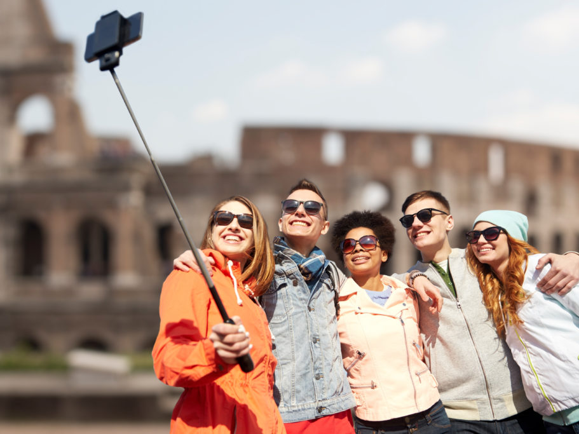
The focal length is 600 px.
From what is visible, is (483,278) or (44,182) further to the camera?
(44,182)

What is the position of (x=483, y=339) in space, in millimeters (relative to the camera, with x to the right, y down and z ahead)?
(1081, 681, 3317)

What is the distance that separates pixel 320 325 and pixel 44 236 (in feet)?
71.3

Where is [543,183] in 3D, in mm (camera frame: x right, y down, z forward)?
(10720, -1393, 25034)

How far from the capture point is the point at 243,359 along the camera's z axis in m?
2.38

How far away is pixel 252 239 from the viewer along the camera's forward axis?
121 inches

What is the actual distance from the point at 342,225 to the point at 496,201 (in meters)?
21.5

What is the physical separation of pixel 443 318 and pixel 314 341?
811 mm

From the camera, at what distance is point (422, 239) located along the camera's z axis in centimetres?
354

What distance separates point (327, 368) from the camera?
304 centimetres

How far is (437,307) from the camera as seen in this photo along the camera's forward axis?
331 cm

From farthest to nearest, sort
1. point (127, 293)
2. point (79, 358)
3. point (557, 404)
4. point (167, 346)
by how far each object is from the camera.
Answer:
point (127, 293), point (79, 358), point (557, 404), point (167, 346)

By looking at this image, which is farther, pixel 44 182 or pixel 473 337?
pixel 44 182

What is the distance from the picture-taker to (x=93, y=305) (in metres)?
19.5

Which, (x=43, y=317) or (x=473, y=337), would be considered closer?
(x=473, y=337)

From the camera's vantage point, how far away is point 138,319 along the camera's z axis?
1939 centimetres

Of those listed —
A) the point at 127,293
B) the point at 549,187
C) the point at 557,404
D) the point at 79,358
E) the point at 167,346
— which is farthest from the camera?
the point at 549,187

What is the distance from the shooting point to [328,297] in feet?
10.6

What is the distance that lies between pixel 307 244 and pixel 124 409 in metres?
13.3

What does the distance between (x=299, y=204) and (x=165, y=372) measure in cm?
127

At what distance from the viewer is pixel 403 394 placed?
10.3ft

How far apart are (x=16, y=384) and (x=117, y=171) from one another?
7563 mm

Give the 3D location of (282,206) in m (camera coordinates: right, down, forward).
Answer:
(-0.04, -0.06, 3.45)
